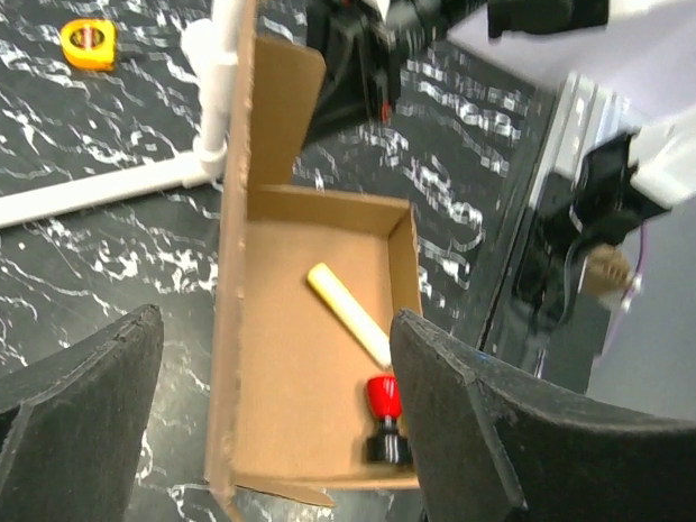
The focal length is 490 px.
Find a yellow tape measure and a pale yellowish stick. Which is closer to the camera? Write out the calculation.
Yellow tape measure: at (90, 34), depth ≈ 54.9 cm
Pale yellowish stick: at (324, 283), depth ≈ 47.9 cm
Comparison: 47.9 < 54.9
Closer: pale yellowish stick
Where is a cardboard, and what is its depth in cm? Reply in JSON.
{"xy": [292, 367], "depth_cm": 45.8}
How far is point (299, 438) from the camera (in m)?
0.43
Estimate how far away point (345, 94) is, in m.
0.38
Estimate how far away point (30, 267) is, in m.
0.45
